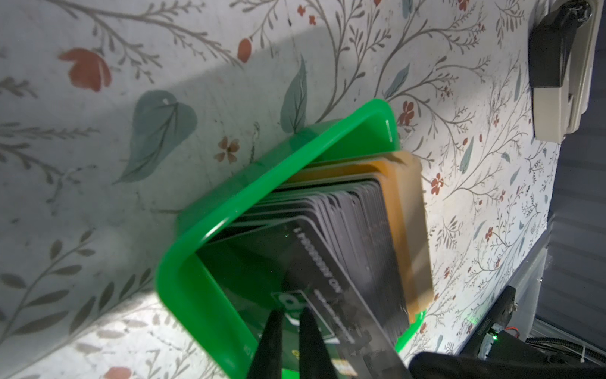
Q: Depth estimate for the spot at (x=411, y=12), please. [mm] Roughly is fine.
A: 151
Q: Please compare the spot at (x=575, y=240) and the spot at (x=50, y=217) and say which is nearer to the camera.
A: spot at (x=50, y=217)
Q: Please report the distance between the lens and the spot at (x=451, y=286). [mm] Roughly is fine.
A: 284
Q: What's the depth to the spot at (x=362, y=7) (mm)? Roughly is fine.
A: 128
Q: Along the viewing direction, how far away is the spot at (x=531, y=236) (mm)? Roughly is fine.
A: 451
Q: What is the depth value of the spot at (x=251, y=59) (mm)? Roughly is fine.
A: 100
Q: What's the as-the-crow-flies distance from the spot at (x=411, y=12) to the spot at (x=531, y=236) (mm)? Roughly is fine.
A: 472
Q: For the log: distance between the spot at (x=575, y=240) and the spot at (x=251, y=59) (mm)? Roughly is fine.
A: 707
